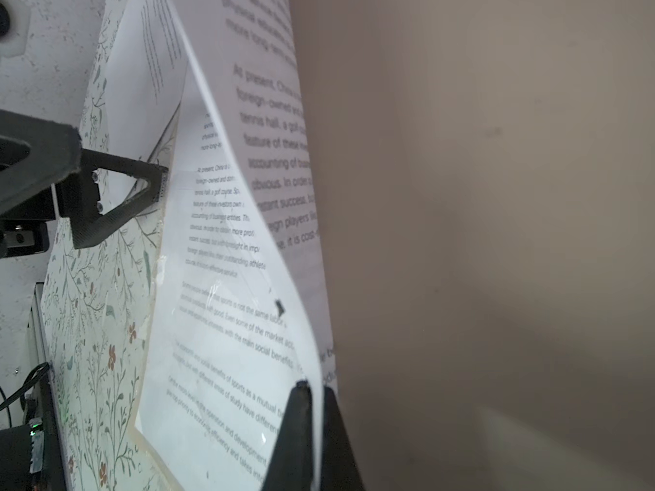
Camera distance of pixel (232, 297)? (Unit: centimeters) 15.5
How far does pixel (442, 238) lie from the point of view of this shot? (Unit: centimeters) 8.9
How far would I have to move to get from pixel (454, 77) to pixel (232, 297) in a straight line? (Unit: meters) 0.124
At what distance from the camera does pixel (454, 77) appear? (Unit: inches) 3.4
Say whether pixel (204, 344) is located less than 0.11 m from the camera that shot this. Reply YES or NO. NO
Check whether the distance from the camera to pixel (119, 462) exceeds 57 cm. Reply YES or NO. NO
